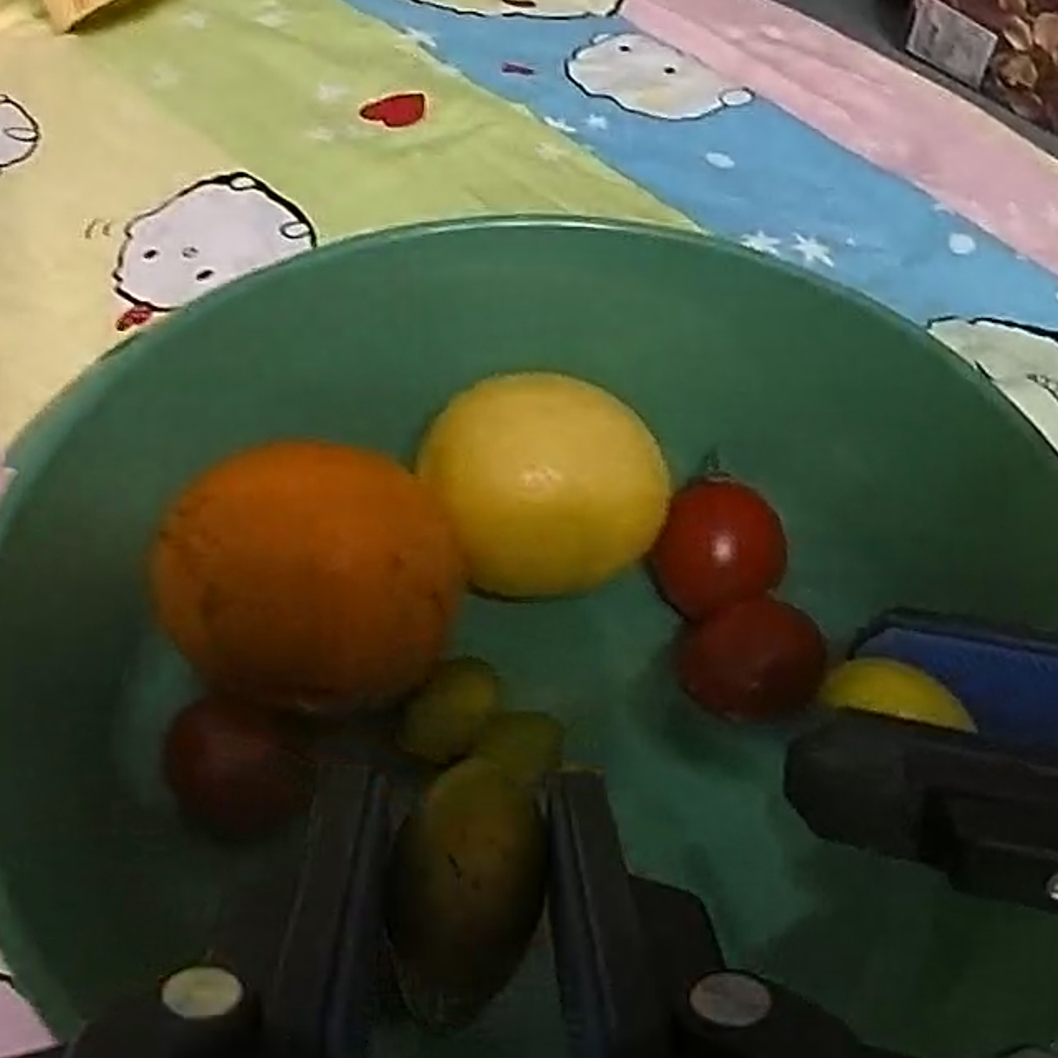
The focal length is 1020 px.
1. To tow the yellow citrus fruit at pixel column 553, row 485 farther from the tomato at pixel column 719, row 552, which way should the robot drag it, right or left?
Left
2. Suppose a pointer is wrongly resting on the tomato at pixel column 719, row 552 instead of the yellow citrus fruit at pixel column 553, row 485. To fix it, should it slide right or left in the picture?
Left
